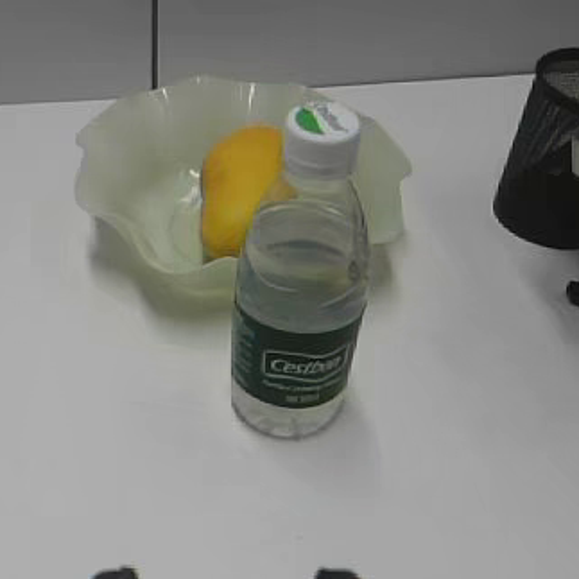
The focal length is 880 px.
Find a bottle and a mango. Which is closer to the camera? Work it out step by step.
Bottle: at (300, 294), depth ≈ 39.8 cm
Mango: at (244, 162), depth ≈ 54.7 cm
Compare the depths: 39.8 < 54.7
Answer: bottle
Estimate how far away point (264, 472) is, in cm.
45.0
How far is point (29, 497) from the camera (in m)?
0.434
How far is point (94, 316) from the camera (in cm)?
52.6
